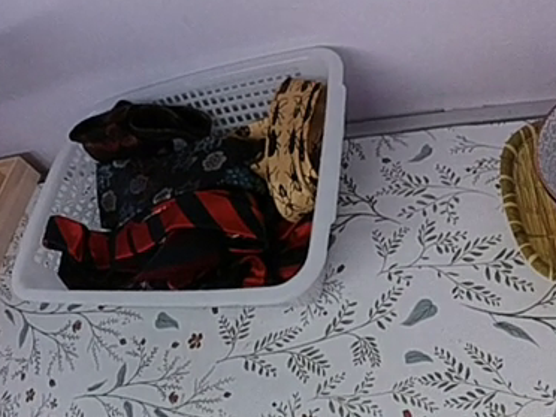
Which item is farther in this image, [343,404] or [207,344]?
[207,344]

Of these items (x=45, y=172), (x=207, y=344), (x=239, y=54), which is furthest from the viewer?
(x=45, y=172)

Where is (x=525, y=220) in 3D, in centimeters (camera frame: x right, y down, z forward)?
(20.3, 1.0, 38.6)

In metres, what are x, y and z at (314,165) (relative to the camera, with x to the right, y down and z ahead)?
(0.031, -0.037, 0.431)

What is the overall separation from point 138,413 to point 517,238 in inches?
15.10

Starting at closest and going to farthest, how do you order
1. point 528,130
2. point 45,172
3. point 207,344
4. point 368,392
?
point 368,392, point 528,130, point 207,344, point 45,172

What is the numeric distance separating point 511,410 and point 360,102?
35.2cm

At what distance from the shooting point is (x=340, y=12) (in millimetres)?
450

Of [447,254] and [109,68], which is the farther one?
[109,68]

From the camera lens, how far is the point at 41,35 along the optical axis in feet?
1.743

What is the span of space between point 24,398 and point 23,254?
0.604 feet

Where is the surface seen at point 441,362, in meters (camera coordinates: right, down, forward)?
(0.131, 0.123, 0.381)

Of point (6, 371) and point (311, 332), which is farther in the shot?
point (6, 371)

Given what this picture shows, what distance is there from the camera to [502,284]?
393 millimetres

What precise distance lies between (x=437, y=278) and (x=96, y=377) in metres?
0.364

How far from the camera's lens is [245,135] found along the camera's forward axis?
53.9 centimetres

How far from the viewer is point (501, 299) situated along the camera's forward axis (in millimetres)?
388

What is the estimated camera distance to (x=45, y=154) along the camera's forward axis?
751mm

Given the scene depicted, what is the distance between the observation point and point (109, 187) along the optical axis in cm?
56.9

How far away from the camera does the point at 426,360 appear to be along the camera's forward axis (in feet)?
1.268

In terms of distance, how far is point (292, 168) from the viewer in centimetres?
42.9

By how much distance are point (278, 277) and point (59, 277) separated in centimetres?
24.4

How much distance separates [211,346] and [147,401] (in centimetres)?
8.8
